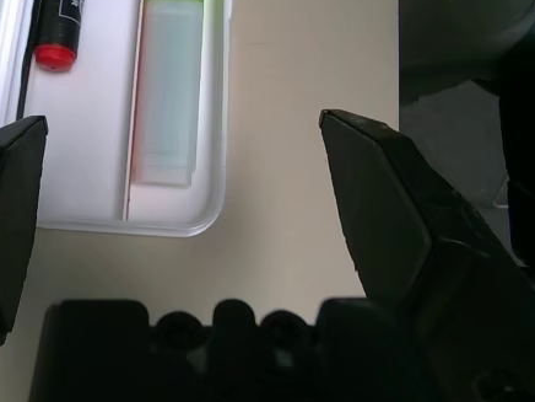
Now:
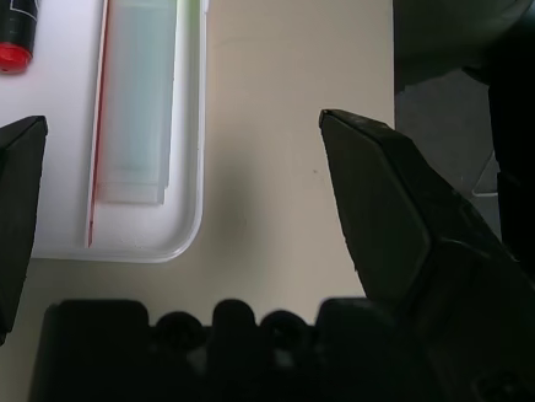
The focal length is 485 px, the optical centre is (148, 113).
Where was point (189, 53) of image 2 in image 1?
[214, 55]
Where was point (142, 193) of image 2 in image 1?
[172, 175]
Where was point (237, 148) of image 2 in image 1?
[256, 138]
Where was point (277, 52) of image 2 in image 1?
[293, 55]
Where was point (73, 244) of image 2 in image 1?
[112, 218]
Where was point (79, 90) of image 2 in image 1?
[117, 86]
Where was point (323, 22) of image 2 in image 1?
[334, 29]
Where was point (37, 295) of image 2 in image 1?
[80, 262]
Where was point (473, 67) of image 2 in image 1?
[482, 74]
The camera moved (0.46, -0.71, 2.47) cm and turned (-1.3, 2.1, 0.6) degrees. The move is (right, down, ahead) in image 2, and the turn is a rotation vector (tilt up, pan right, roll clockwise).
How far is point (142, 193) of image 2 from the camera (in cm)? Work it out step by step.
Match in image 1: (172, 175)
Lens distortion: small
Without the rotation = (172, 175) rotated by (1.3, -2.1, -0.6) degrees = (155, 164)
Shift in y = 164 − 193 = -29 px
Pixels from centre = 164 − 113 = 51 px
Depth = (focal length × move down − pixels from centre × move ahead) / shift = (485 × (-0.71) − 51 × 2.47) / (-29) = (-344.35 − 125.97) / (-29) = -470.32 / (-29) = 16.2 cm
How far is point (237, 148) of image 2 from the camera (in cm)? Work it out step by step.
Match in image 1: (256, 138)
Lens distortion: small
Without the rotation = (256, 138) rotated by (1.3, -2.1, -0.6) degrees = (238, 126)
Shift in y = 126 − 148 = -22 px
Pixels from centre = 126 − 113 = 13 px
Depth = (focal length × move down − pixels from centre × move ahead) / shift = (485 × (-0.71) − 13 × 2.47) / (-22) = (-344.35 − 32.11) / (-22) = -376.46 / (-22) = 17.1 cm
